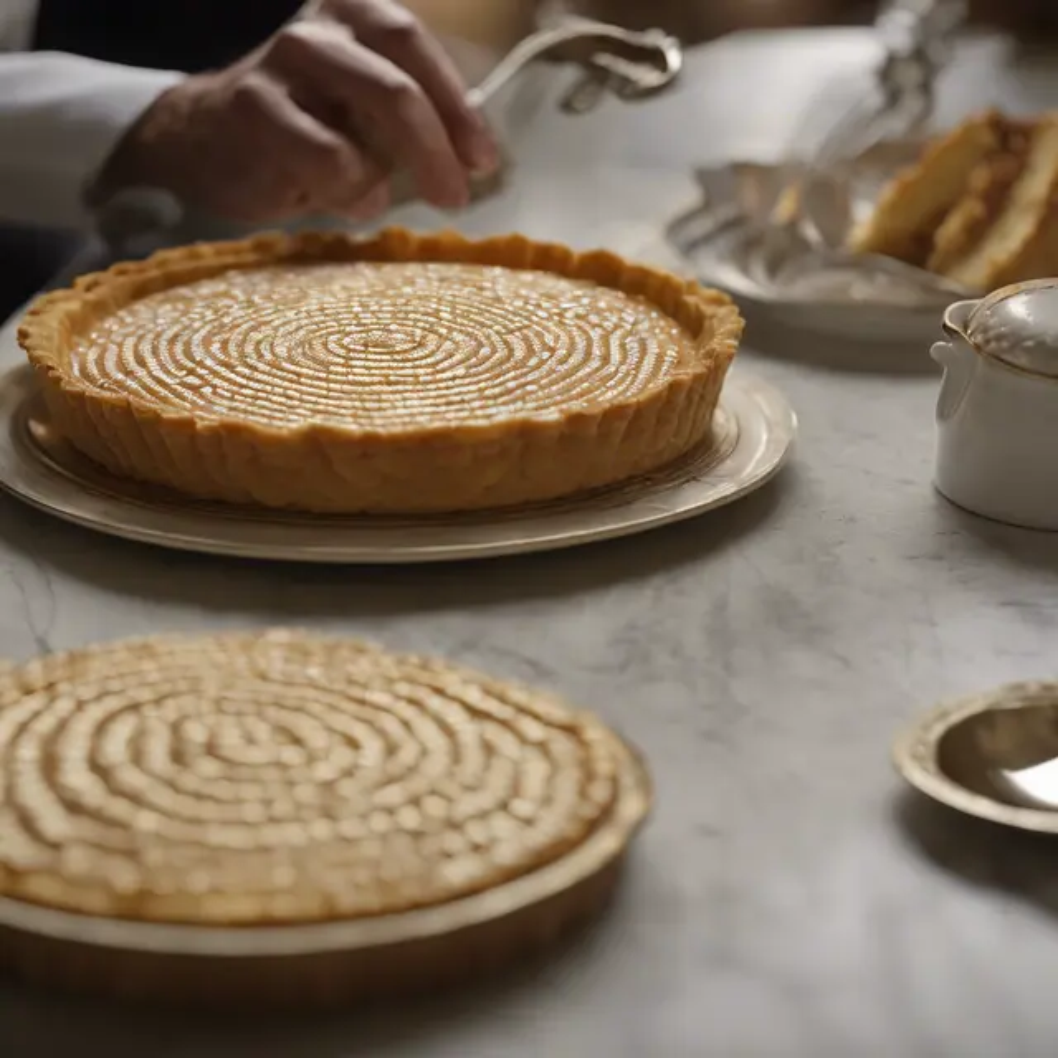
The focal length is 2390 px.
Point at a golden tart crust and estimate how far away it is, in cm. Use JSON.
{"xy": [381, 367], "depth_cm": 87.2}
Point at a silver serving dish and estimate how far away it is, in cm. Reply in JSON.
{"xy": [809, 250], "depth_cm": 112.0}
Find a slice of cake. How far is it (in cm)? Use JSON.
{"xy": [928, 190], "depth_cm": 110.6}
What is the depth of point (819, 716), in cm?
74.1
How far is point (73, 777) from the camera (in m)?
0.68
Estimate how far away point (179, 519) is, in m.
0.82
